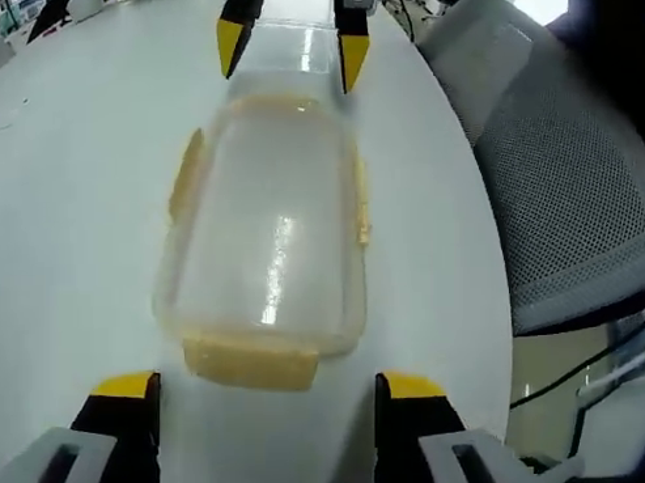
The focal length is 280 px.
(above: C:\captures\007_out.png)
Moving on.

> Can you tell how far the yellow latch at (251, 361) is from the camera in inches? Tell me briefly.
About 4.8 inches from the camera.
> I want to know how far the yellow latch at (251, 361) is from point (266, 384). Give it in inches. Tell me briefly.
Looks like 0.5 inches.
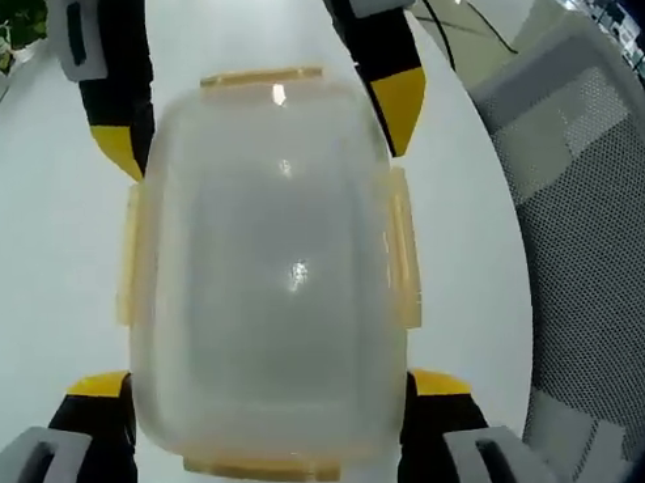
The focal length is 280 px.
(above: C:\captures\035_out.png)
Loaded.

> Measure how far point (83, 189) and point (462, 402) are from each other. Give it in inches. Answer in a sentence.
I get 12.1 inches.
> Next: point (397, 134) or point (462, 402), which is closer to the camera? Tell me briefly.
Point (462, 402), by the look of it.
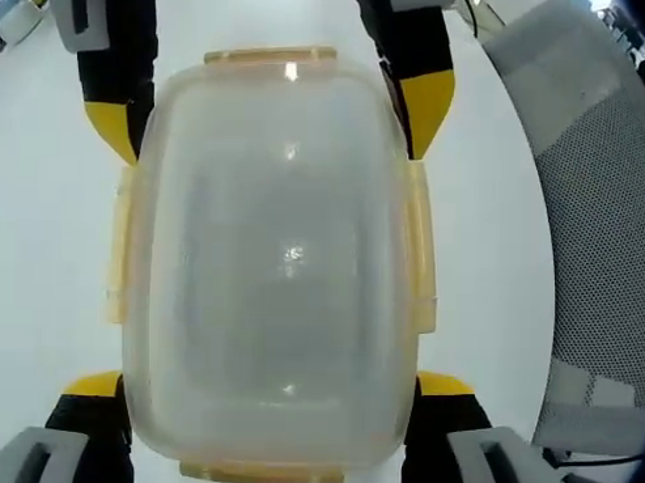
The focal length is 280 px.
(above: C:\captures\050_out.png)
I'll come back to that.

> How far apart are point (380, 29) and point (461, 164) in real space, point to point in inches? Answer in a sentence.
It's about 5.8 inches.
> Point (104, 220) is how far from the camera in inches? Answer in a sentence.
It's roughly 6.1 inches from the lens.
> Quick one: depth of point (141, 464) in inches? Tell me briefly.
4.8 inches, roughly.
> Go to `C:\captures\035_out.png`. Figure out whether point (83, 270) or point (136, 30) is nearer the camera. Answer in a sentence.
Point (136, 30) is closer to the camera.
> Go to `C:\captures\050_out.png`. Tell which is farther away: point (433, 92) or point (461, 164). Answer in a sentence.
Point (461, 164) is the more distant one.
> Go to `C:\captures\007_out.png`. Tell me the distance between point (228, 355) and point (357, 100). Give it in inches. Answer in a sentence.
It's about 9.0 inches.
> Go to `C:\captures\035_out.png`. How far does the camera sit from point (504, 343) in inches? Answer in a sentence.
It's about 6.4 inches away.
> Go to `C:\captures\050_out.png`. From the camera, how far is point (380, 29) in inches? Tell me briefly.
About 2.5 inches from the camera.
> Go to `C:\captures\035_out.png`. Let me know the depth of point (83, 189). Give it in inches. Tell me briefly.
Depth: 7.1 inches.
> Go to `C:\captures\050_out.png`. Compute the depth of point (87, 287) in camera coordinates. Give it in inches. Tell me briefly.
Maybe 5.7 inches.
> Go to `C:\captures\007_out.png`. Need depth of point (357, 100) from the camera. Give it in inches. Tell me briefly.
Around 9.0 inches.
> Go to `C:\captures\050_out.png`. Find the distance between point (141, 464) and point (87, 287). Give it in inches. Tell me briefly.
~5.7 inches
